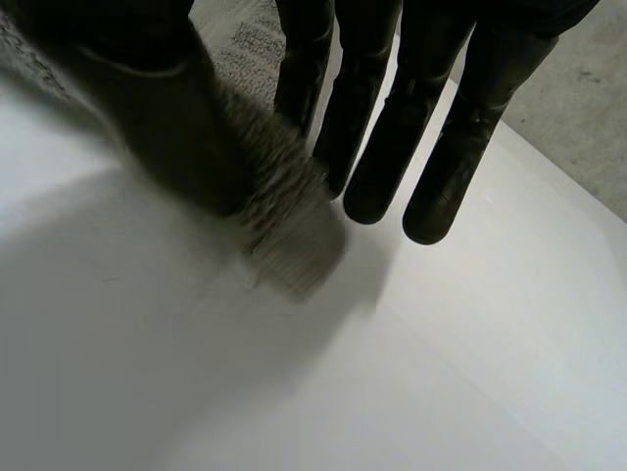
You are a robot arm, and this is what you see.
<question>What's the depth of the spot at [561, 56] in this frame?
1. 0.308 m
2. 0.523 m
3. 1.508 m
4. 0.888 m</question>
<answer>2</answer>
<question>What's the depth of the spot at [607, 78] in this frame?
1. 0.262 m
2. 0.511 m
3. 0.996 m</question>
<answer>2</answer>
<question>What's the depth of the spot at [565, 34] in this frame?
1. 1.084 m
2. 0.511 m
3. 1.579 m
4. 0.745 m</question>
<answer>2</answer>
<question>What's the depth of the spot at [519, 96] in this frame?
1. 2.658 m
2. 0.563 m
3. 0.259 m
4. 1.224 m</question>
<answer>2</answer>
